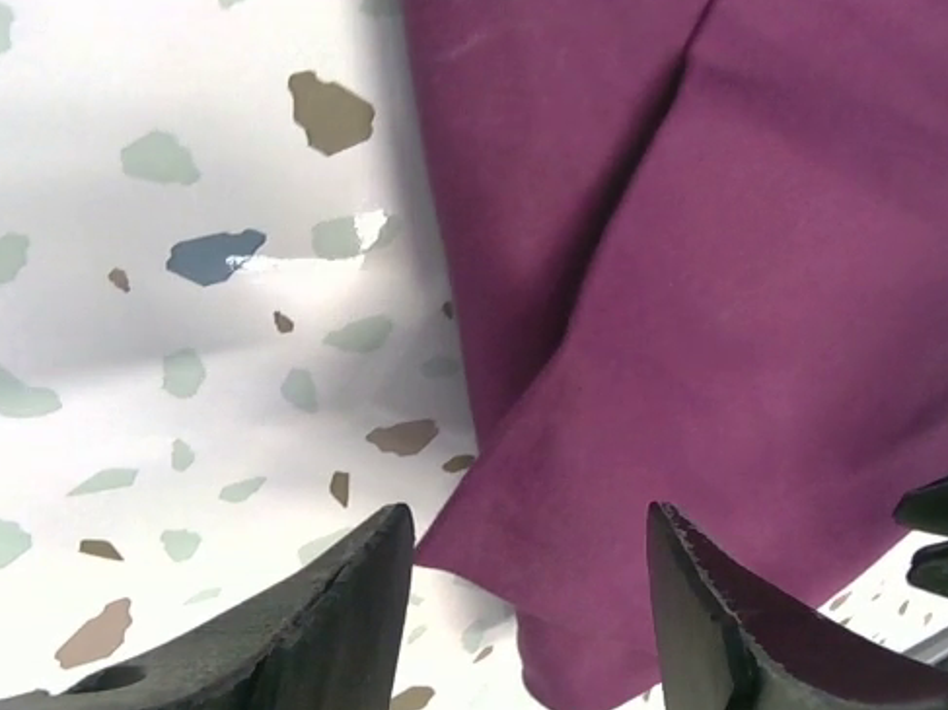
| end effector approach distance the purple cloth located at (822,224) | 87 mm |
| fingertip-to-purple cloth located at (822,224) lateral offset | Right 76 mm |
